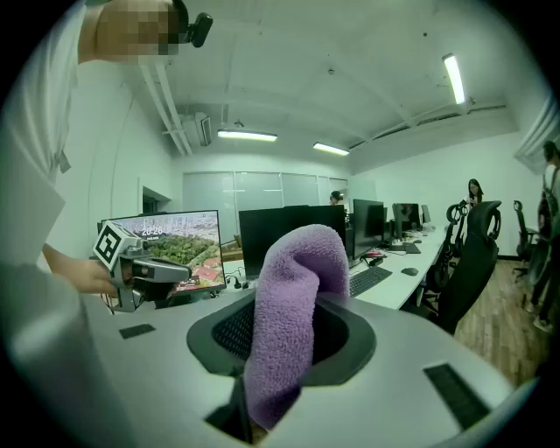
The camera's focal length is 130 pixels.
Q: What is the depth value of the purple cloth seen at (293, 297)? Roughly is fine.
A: 7 cm
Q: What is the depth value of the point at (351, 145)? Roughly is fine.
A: 412 cm
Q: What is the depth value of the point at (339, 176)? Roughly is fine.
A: 423 cm
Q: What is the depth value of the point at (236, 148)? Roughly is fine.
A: 295 cm
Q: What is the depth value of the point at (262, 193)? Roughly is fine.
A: 324 cm
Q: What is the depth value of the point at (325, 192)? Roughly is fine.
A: 399 cm
